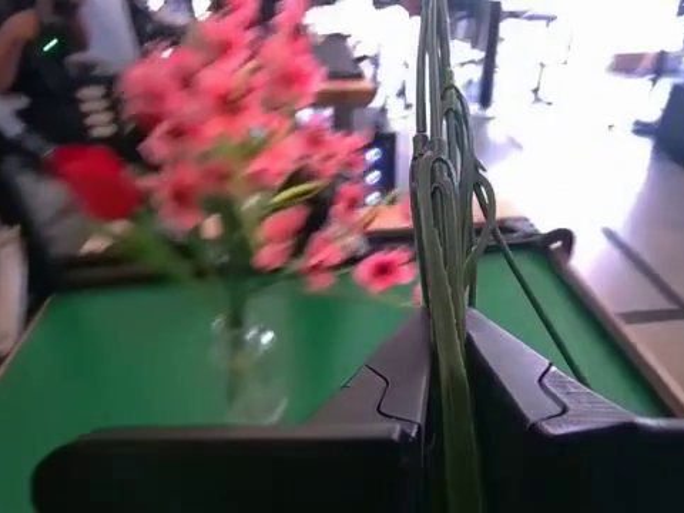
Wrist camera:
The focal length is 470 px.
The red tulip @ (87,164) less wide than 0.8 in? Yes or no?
No.
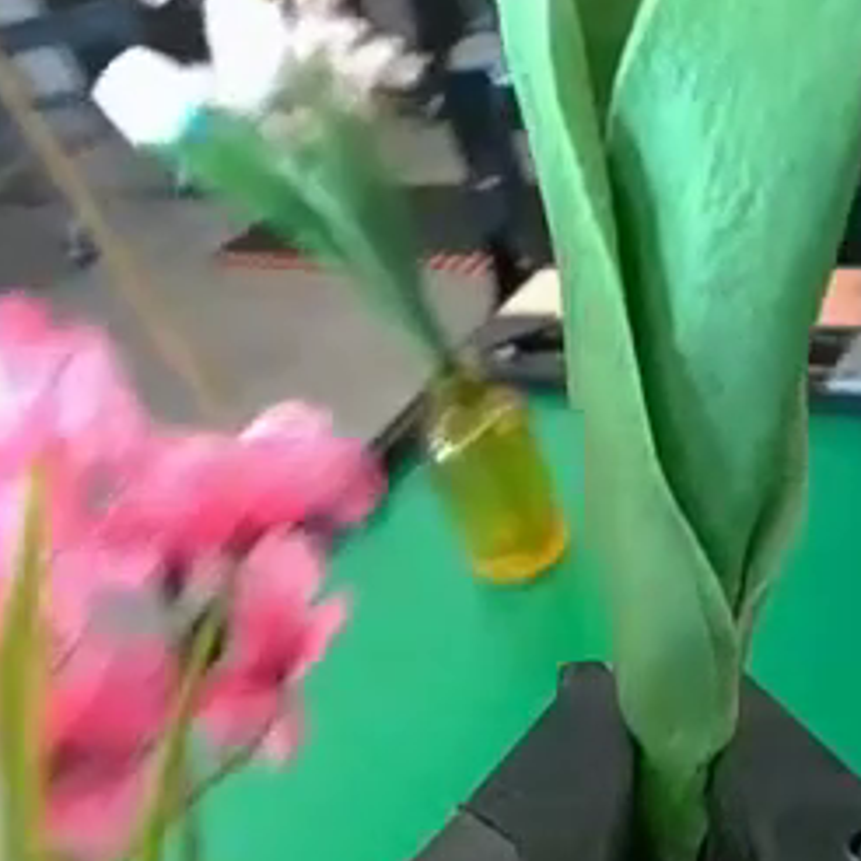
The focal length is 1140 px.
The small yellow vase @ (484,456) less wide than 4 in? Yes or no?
Yes.
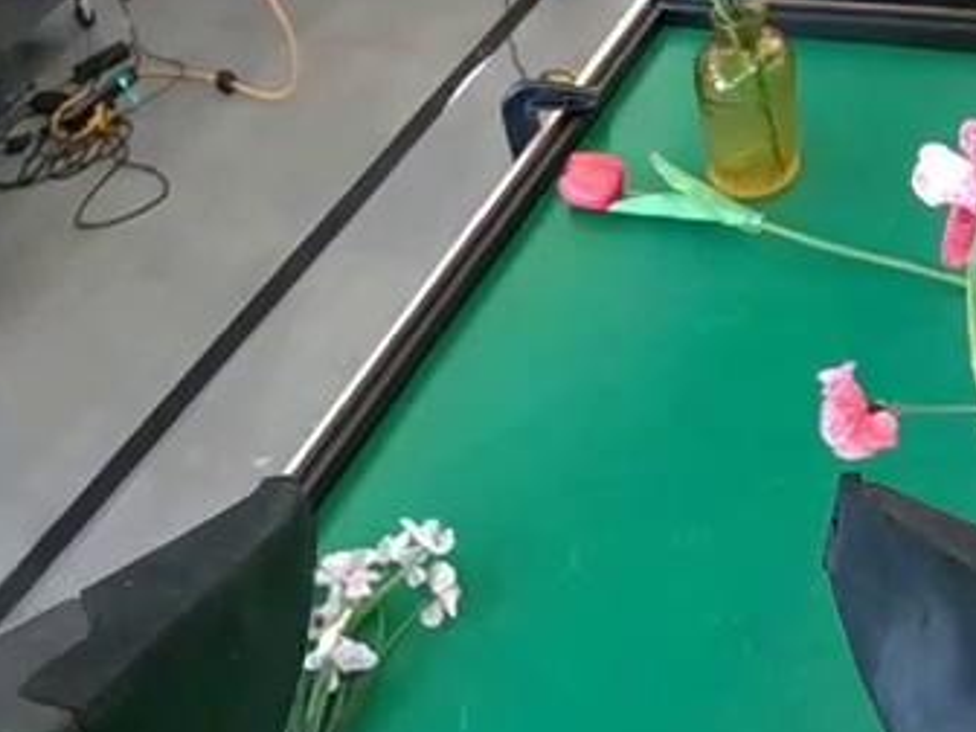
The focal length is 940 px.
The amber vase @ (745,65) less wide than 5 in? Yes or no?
Yes.
